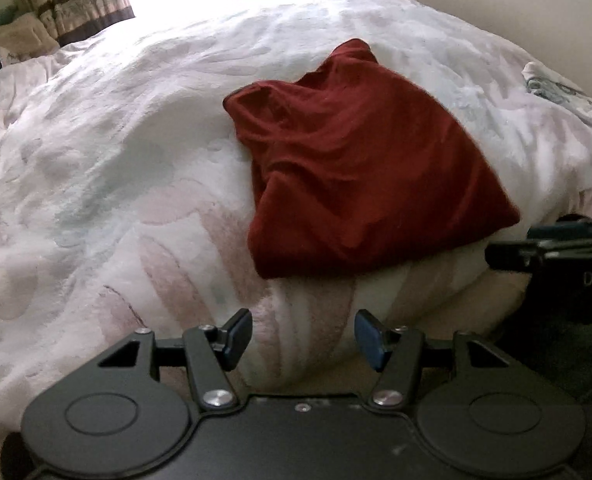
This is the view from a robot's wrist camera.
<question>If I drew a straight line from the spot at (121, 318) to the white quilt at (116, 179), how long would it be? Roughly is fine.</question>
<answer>around 21 centimeters</answer>
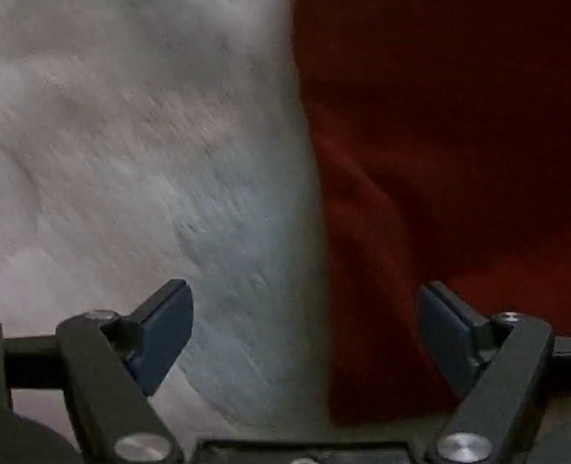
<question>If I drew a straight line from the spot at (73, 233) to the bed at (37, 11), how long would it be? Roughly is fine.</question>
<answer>around 15 centimeters</answer>
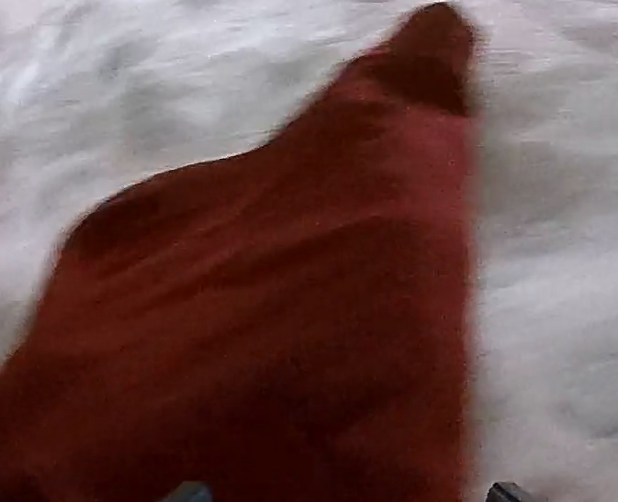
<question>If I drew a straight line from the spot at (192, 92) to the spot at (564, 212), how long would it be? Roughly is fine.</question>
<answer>around 34 centimeters</answer>
